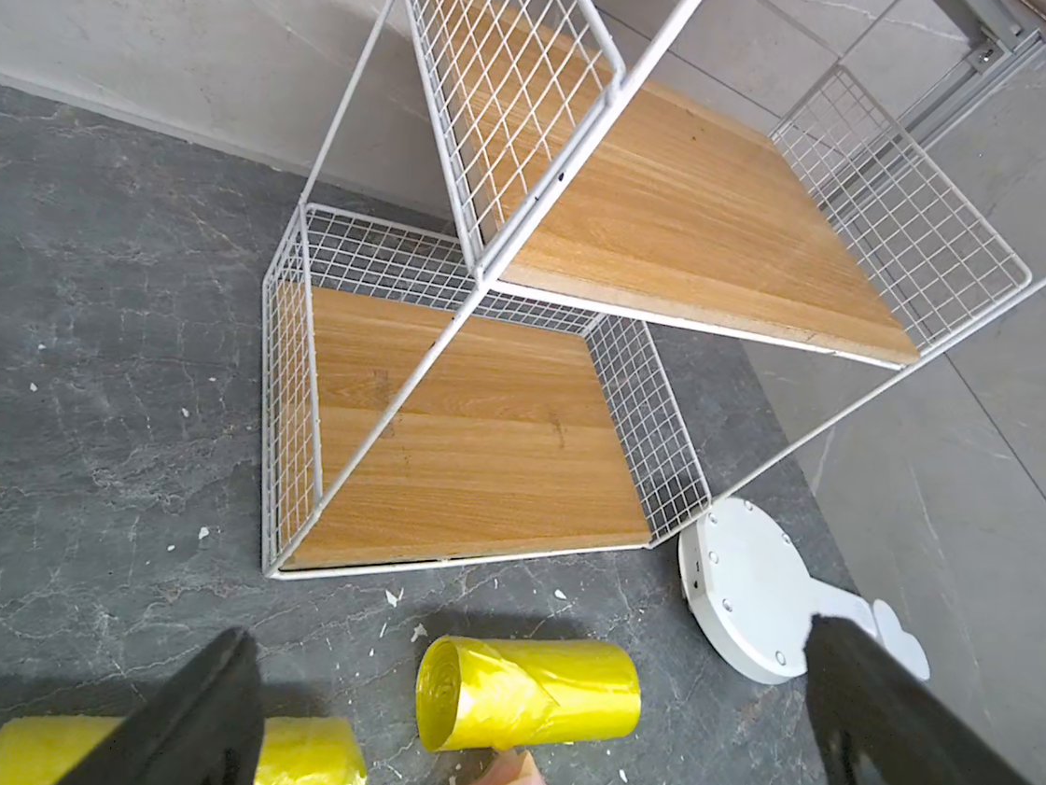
Tell me the actual length of the glossy yellow roll at (498, 692). Roughly is fine.
Answer: 0.13 m
